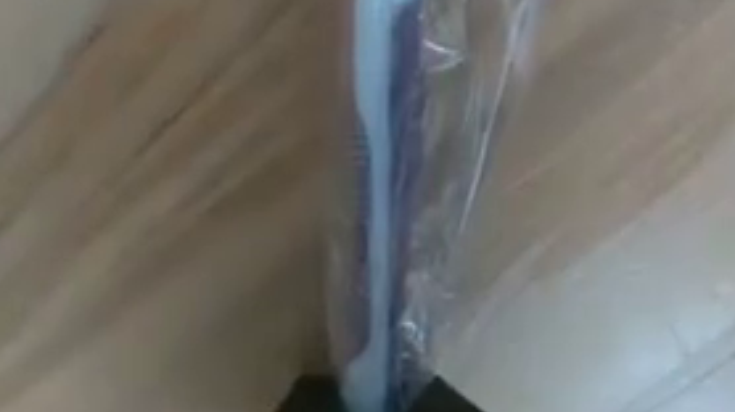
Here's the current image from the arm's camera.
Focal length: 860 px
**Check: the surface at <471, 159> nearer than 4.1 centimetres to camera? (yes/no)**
No.

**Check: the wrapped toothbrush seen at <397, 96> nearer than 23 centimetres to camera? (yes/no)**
Yes.

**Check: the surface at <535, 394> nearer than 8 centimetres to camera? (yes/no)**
No.

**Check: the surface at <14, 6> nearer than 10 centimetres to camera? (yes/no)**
Yes.

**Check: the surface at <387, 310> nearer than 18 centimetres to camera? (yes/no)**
Yes.

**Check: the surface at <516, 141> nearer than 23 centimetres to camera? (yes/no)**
Yes.

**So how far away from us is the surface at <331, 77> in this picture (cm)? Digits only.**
8.9

